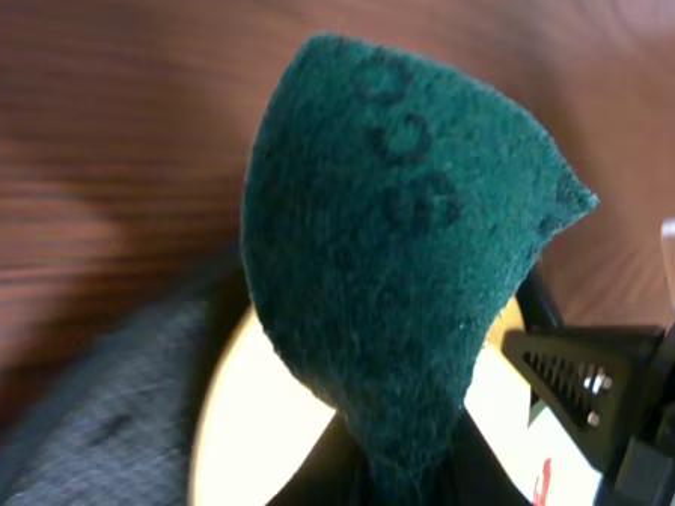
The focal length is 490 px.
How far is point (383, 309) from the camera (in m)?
0.066
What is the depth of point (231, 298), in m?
0.182
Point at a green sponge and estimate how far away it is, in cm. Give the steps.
Location: (413, 192)
Edge pixels: (303, 381), (473, 80)
Span in pixels = sqrt((473 - 303)**2 + (381 - 80)**2) = 346 px
Physical span ~ 5.1 cm
Distance = focal length * physical span / span in pixels = 490 * 5.1 / 346 = 7.2 cm
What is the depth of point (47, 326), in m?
0.146
